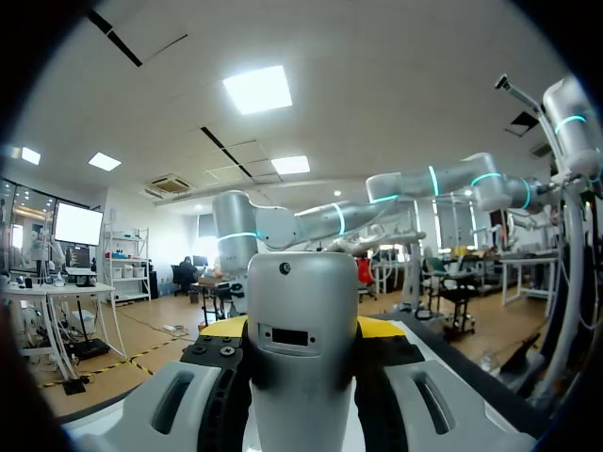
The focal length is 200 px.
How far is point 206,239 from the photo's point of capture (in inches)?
197.81

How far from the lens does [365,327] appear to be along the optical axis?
3.84 inches

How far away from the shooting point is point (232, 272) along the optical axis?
411mm

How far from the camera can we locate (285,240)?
1.596ft

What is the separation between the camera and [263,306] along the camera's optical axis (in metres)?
0.085

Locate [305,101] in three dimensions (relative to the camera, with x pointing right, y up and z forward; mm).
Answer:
(-5, 1435, 1829)

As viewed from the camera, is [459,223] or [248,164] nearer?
[248,164]

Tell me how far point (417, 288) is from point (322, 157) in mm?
2470

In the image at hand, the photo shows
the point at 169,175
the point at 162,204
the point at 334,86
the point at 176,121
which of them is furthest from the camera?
the point at 162,204

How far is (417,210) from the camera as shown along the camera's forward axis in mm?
4459

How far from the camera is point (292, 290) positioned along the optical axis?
0.271 ft

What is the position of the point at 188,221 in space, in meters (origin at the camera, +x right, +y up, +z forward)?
(-3.556, 0.344, 5.312)

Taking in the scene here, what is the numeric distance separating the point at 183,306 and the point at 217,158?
10.055ft

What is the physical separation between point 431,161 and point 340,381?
4082 mm

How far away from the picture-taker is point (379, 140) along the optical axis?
2.603 m

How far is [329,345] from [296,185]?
13.595 ft

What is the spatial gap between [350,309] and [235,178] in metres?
4.109

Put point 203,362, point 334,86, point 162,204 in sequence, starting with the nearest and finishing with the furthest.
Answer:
1. point 203,362
2. point 334,86
3. point 162,204

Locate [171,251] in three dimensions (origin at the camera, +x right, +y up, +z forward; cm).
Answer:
(-373.0, -52.4, 463.3)

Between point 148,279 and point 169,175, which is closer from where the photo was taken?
point 169,175

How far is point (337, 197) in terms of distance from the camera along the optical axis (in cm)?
495.4

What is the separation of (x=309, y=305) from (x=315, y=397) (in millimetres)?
51

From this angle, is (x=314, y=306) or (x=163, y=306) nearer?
(x=314, y=306)
